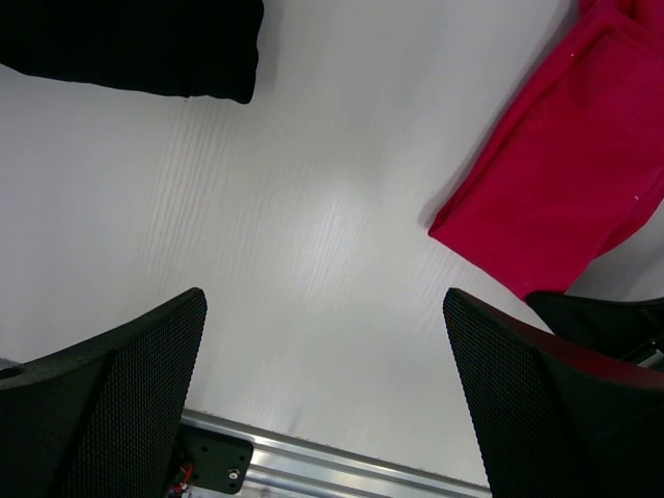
Q: Tell me how far into the scene the black t-shirt at (135, 47) sits, measured from the camera. (in centimeters) Number only.
A: 25.3
Q: For my depth test, please say which of point (408, 15) and point (198, 303) is the farther object.
A: point (408, 15)
Q: distance point (198, 303) and point (348, 304)
(in centimeters) Number only.
A: 24.5
Q: How far back from the lens is point (356, 206)? (in centimeters) Number only.
A: 34.9
Q: Say how far the black t-shirt at (135, 47) is from point (408, 15). (in centimeters) Number only.
A: 19.2
Q: What distance is point (447, 340) from the camera at? (in centimeters) Number only.
A: 39.5
Q: From where this photo was taken, how far away is point (209, 305)? (in centimeters) Number only.
A: 37.7
Q: Estimate the distance that separates point (209, 305) and point (44, 342). (in centimeters) Number only.
A: 16.8
